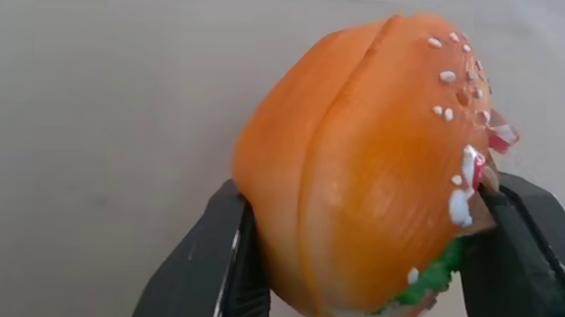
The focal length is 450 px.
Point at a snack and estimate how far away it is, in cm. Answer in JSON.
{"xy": [361, 163], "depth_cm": 6.4}
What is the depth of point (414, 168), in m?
0.065
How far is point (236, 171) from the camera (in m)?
0.077
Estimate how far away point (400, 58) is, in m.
0.073
